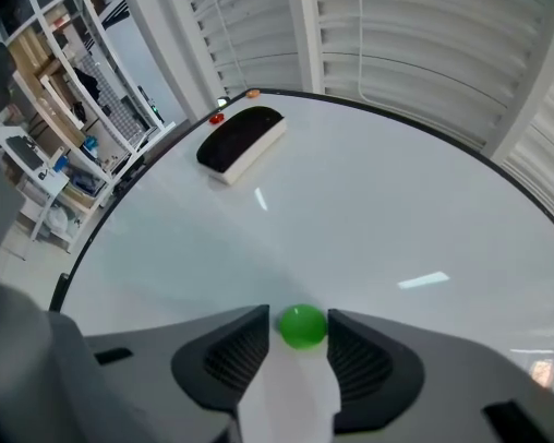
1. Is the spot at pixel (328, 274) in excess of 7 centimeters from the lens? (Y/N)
Y
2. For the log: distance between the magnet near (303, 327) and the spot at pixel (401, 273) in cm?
Estimated: 8.5 centimeters.
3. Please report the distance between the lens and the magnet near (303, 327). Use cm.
About 9.9 centimeters from the camera.
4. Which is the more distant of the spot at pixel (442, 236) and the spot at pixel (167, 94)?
The spot at pixel (167, 94) is farther.
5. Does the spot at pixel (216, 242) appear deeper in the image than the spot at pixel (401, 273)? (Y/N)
Y
